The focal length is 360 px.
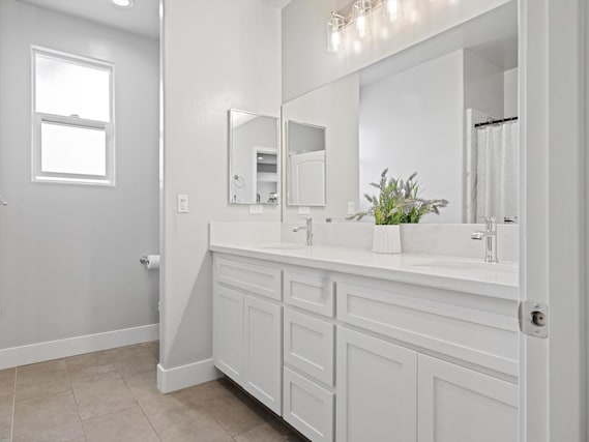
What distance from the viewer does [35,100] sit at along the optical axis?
104 inches

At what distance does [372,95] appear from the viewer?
214 cm

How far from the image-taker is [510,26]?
155 centimetres

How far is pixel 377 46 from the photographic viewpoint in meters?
2.10

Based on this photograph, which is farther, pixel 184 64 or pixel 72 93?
pixel 72 93

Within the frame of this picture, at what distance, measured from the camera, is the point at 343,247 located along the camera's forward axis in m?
2.26

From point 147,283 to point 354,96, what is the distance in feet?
7.50

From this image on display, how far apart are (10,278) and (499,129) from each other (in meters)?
3.15

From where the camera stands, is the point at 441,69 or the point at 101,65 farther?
the point at 101,65

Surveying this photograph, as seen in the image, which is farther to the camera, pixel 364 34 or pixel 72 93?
pixel 72 93

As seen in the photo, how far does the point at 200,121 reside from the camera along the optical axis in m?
2.36

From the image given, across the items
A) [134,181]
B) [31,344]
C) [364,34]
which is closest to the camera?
[364,34]

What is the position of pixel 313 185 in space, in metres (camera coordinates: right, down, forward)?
(0.13, -0.25, 2.55)

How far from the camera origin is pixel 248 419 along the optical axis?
1922 millimetres

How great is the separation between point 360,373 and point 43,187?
262 centimetres

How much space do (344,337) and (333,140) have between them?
1.40 metres

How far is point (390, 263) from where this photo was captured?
4.65 feet

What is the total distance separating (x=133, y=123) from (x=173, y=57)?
3.44 ft

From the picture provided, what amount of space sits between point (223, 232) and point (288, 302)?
92 cm

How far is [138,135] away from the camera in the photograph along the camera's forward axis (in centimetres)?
308

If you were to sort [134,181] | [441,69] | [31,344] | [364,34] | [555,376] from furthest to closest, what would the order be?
[134,181]
[31,344]
[364,34]
[441,69]
[555,376]

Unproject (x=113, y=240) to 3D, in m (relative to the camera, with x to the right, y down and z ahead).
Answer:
(-1.51, 0.16, 2.96)

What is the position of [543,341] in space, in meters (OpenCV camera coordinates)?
(0.36, 0.18, 0.55)
